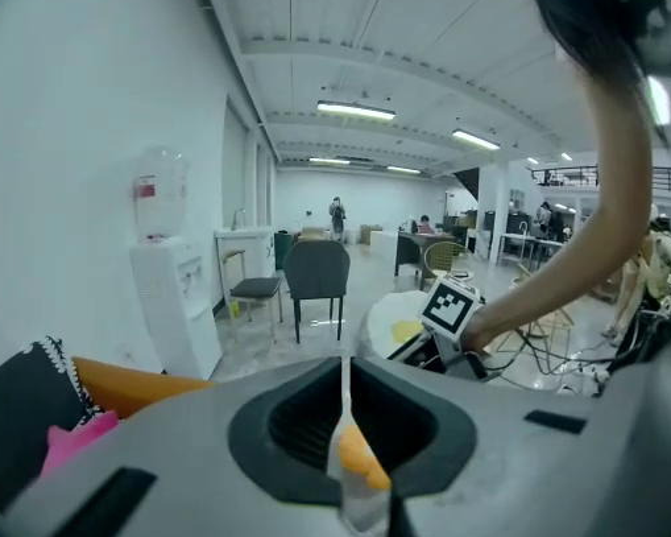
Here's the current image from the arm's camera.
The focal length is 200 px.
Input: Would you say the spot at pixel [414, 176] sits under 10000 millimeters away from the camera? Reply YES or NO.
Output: YES.
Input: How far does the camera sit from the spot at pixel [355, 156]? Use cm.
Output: 439.8
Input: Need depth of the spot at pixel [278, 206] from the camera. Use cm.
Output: 450.0
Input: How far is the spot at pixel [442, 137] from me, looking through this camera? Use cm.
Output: 356.0
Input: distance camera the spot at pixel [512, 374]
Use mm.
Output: 1038
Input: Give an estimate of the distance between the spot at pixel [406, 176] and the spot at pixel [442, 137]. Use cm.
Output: 130.1
